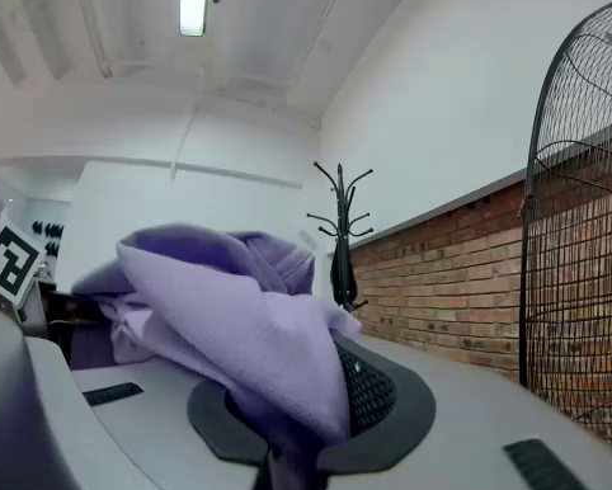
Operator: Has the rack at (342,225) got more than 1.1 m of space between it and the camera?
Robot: No
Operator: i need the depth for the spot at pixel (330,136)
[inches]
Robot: 69.5
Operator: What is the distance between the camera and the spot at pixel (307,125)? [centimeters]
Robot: 202.8
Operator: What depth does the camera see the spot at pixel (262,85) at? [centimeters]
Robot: 168.2
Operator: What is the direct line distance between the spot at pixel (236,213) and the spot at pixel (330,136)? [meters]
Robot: 1.198
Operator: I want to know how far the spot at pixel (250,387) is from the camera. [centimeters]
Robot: 6.5
